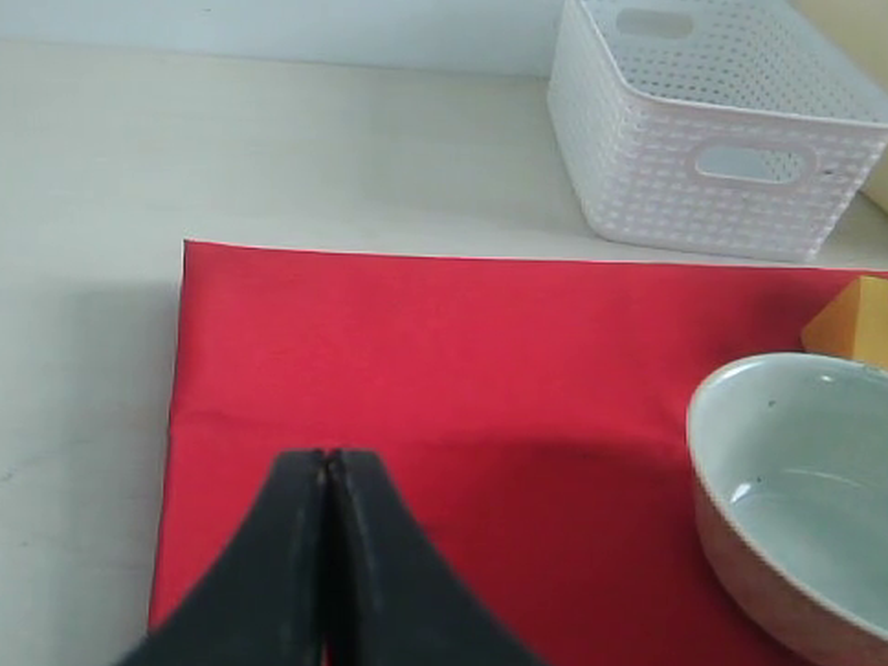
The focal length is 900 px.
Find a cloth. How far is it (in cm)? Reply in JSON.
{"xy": [476, 353], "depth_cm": 38.5}
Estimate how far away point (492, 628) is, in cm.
7.6
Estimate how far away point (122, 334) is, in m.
0.404
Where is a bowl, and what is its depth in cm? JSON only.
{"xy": [815, 509], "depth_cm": 32.8}
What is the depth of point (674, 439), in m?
0.361
